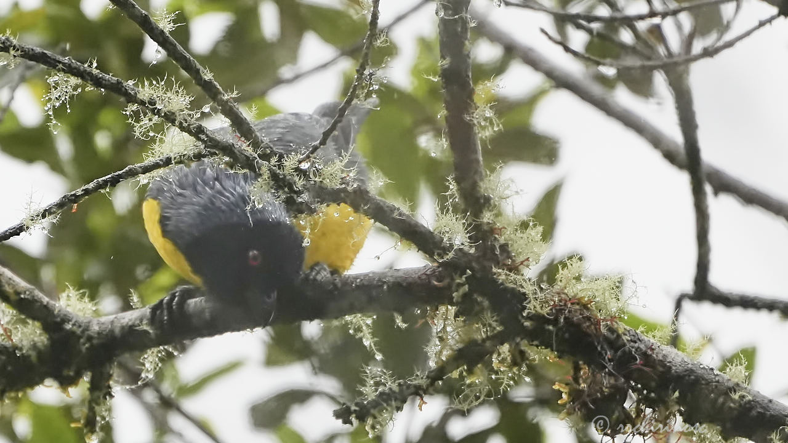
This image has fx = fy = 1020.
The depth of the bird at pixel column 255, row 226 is 34cm.
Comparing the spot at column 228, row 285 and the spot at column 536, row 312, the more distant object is the spot at column 228, row 285.
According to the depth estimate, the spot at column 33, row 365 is 32cm from the camera.
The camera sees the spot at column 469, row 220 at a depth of 28cm.
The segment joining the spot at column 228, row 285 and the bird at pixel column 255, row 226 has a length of 2cm.
